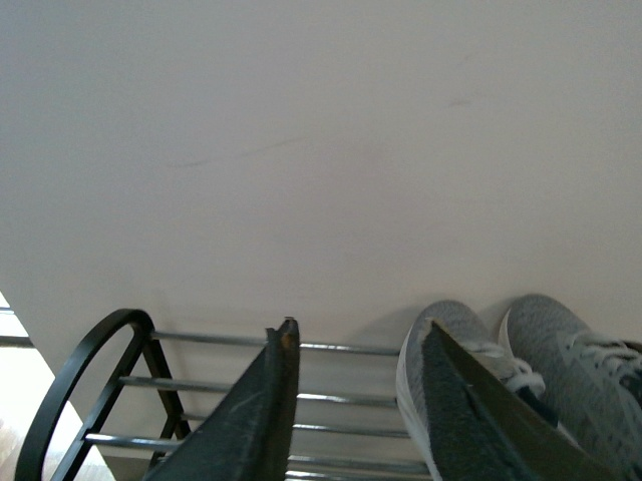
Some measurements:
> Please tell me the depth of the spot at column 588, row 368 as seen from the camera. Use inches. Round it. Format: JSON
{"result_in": 11}
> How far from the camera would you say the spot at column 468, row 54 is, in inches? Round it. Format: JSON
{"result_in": 11}
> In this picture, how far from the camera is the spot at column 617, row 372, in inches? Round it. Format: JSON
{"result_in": 10}
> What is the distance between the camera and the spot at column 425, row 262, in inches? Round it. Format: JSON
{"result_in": 15}
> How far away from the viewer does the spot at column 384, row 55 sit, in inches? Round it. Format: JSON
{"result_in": 11}
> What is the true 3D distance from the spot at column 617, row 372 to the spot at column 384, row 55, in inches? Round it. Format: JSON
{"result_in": 10}
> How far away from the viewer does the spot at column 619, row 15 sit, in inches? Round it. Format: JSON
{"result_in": 10}
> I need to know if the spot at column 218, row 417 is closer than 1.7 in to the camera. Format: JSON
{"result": false}
